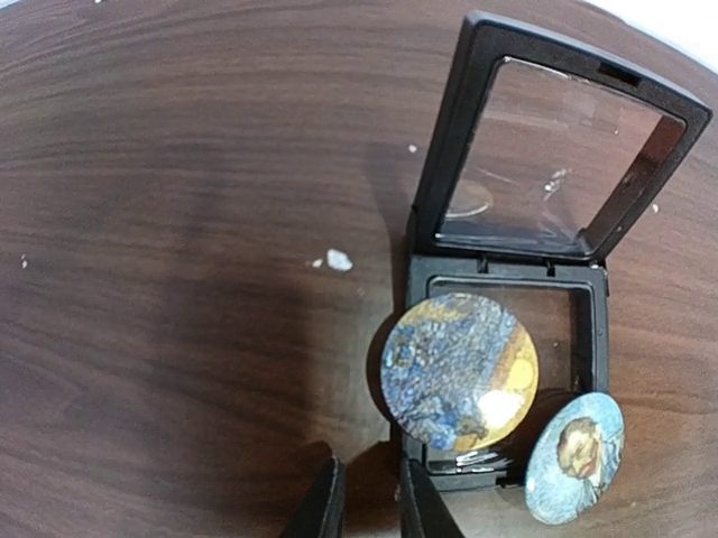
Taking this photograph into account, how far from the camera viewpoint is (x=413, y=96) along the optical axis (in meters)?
0.131

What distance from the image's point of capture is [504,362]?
96 mm

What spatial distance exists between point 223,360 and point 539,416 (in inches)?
3.72

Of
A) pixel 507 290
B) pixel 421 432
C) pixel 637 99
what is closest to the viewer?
pixel 637 99

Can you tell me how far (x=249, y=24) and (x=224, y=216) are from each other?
0.095 metres

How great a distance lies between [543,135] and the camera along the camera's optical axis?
7.6 cm

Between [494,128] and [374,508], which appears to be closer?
[494,128]

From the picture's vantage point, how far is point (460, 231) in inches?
4.03

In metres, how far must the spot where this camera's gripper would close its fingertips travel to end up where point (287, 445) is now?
0.028

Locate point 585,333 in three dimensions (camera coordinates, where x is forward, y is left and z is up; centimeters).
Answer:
(11.0, -7.2, -1.8)

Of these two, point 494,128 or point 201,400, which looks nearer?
point 494,128

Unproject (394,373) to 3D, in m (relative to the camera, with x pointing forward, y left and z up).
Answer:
(0.096, -0.007, -0.024)

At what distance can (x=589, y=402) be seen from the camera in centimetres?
9.3

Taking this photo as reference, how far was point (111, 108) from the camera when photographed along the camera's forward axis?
12.3 centimetres

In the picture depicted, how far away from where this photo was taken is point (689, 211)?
0.132m

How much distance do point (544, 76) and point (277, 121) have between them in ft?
0.307

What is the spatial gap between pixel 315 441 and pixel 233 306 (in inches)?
1.88

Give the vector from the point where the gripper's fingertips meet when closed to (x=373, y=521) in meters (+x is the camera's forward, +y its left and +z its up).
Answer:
(0.007, 0.000, -0.021)

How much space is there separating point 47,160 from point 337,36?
0.448ft

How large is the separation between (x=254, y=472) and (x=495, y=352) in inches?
3.12

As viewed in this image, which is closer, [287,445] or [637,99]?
[637,99]

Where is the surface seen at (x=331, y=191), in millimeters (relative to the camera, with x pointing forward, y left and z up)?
(120, 12, 29)

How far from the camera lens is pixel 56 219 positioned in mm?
112

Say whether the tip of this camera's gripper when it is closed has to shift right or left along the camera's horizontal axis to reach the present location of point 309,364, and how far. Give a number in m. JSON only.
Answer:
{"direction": "left", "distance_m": 0.019}

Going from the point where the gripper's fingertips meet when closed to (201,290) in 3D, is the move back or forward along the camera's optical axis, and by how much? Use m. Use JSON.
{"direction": "forward", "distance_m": 0.018}

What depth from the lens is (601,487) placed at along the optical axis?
0.304 ft

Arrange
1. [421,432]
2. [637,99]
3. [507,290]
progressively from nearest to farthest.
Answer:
[637,99]
[421,432]
[507,290]
